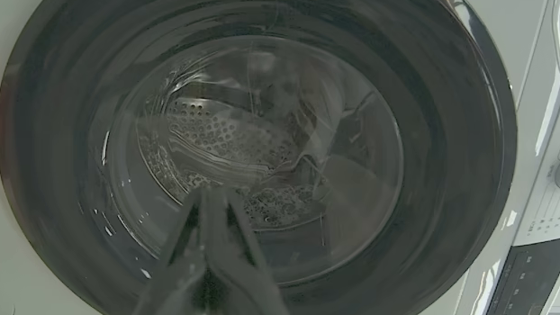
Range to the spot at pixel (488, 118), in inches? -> 16.6 inches
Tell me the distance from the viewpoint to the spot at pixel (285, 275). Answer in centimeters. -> 53.4 centimeters
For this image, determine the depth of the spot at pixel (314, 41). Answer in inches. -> 15.9 inches
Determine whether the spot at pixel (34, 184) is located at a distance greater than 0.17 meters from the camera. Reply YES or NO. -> YES
